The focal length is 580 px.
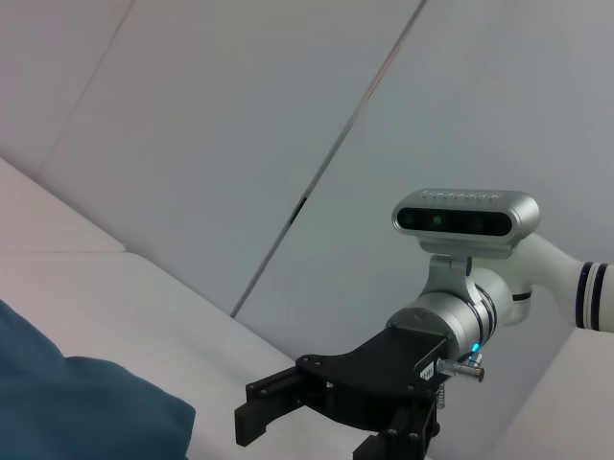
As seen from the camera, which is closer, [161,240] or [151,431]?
[151,431]

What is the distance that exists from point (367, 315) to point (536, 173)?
0.29m

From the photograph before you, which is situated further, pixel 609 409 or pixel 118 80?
pixel 118 80

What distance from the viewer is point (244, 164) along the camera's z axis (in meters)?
0.87

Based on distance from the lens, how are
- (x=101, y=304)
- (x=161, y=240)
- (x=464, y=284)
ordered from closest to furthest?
(x=464, y=284) < (x=101, y=304) < (x=161, y=240)

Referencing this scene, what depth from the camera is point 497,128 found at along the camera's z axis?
0.79m

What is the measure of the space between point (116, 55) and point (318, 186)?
0.38 m

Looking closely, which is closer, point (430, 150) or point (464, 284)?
point (464, 284)

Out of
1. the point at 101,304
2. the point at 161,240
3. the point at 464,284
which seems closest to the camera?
the point at 464,284

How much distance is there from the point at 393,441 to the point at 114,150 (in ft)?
2.48

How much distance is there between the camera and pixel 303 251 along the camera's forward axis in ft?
2.77

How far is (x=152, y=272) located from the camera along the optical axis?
0.84m

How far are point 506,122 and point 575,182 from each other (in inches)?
4.64

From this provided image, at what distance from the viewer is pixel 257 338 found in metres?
0.84

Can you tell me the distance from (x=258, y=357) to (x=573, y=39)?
1.909 feet

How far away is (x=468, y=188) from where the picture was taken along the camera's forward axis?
2.605 ft

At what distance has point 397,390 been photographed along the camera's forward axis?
1.034 ft

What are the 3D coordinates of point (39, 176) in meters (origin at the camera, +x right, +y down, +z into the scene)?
(-0.418, -0.092, 0.947)

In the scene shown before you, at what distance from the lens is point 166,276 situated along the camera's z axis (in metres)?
0.86

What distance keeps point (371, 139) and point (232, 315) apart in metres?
0.33

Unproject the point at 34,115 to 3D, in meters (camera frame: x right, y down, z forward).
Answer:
(-0.429, -0.192, 0.951)

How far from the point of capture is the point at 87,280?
0.68m

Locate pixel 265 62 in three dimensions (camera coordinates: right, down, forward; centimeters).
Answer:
(-5.2, -25.2, 86.0)
